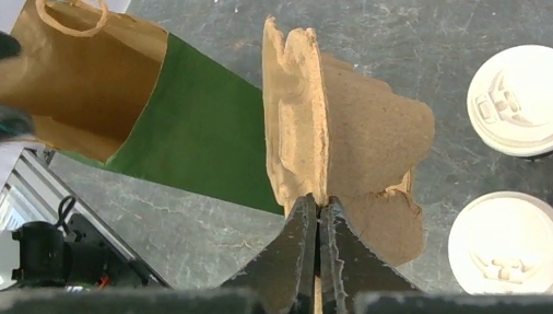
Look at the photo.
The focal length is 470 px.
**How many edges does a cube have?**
A cube has 12 edges.

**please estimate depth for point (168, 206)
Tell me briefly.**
Depth: 69.0 centimeters.

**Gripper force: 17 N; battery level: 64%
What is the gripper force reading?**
17 N.

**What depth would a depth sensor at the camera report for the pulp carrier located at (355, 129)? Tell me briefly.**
About 14.6 centimeters from the camera.

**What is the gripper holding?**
A brown moulded cardboard carrier.

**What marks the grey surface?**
Small pale specks and scuffs.

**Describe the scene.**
A gripper is over a grey, speckled surface, with a brown moulded cardboard piece at its fingertips. A green paper bag with a brown inside lies open on the left, and two white lids are on the right. Some dark equipment shows at the lower left.

